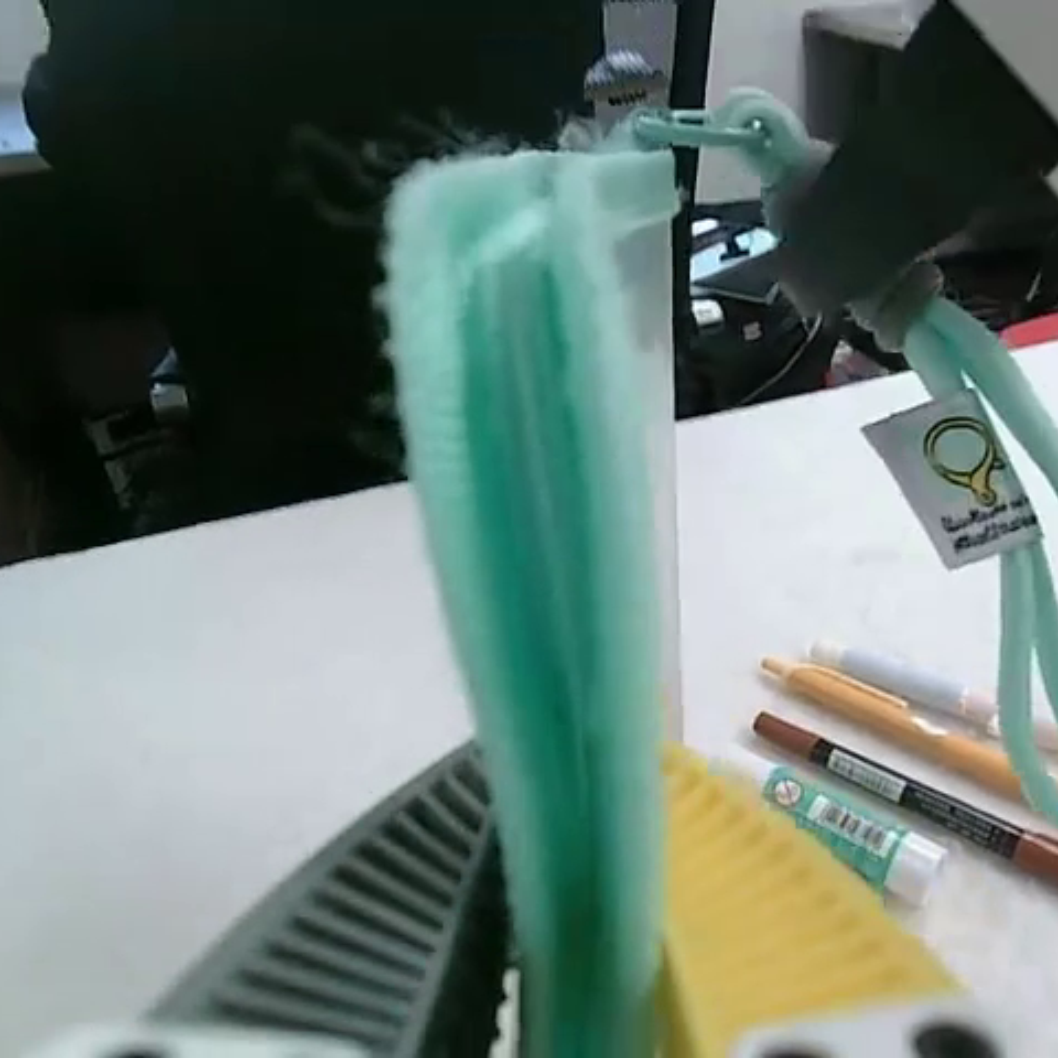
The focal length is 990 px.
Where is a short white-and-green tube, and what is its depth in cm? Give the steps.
Location: (851, 823)
Edges: (756, 781), (931, 879)
Size in pixels = √((931 − 756)² + (879 − 781)²) = 201 px
Actual size ≈ 6.4 cm
Distance = focal length × actual size / size in pixels = 990 × 6.4 / 201 = 31.5 cm
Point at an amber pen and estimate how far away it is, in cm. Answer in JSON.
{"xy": [884, 715], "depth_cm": 37.0}
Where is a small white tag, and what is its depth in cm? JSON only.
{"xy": [955, 477], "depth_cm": 16.0}
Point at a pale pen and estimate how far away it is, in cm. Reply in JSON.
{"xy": [907, 673], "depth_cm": 38.9}
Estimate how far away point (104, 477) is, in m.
1.447
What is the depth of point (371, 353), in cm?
79.2
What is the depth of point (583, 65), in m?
0.730
